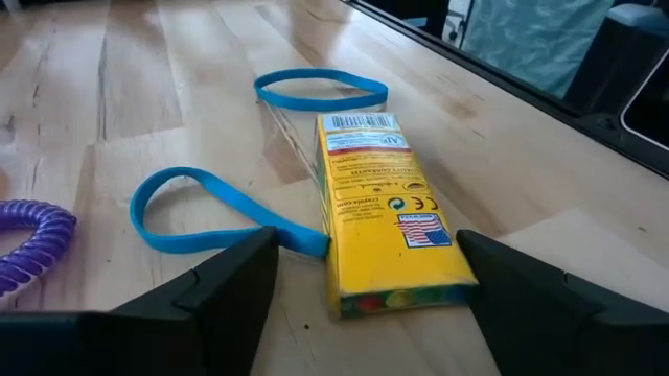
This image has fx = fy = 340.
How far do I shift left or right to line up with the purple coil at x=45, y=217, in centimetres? left by 11 cm
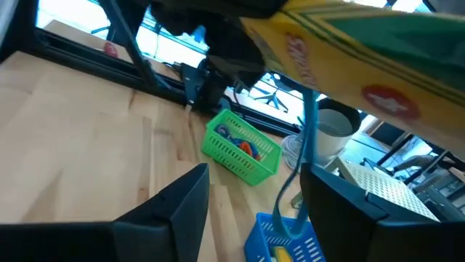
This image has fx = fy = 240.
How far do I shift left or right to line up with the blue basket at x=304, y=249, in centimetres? right by 9 cm
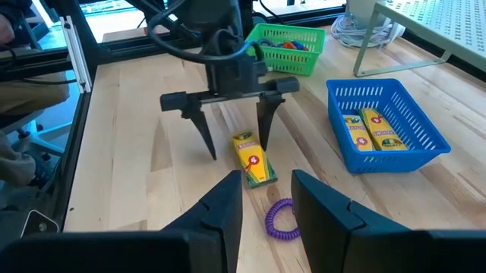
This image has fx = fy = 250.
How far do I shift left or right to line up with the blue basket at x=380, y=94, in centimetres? right by 20 cm
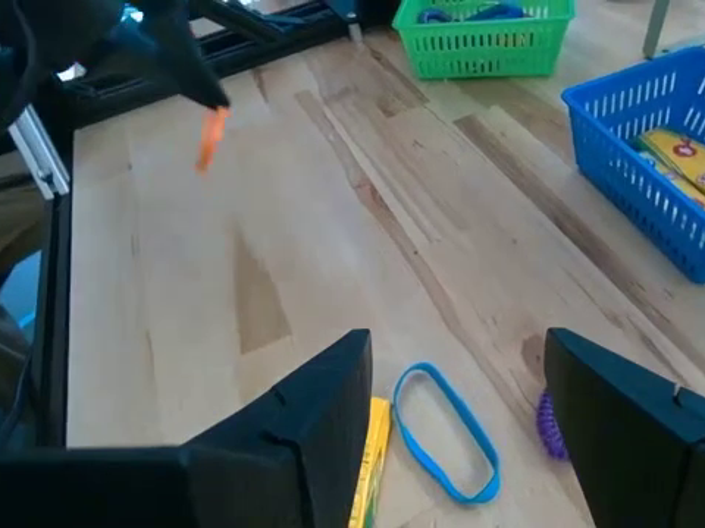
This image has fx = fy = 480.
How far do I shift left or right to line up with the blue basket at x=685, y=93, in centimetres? right by 18 cm
